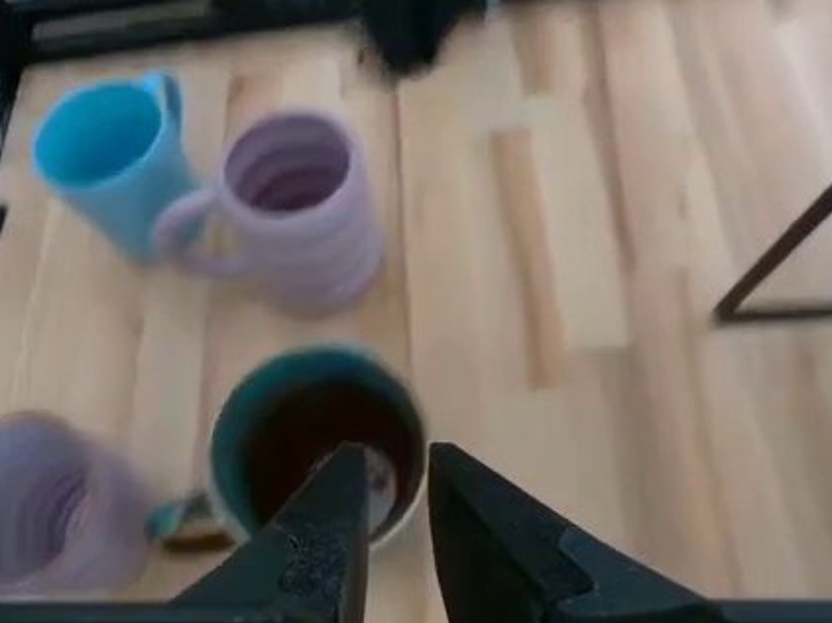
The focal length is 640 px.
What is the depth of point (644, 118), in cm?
45.1
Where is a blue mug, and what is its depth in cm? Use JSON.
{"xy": [105, 185], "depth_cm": 37.8}
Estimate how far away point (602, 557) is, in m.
0.067
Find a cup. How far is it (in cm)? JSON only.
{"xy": [290, 193], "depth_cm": 39.8}
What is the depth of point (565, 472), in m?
0.363
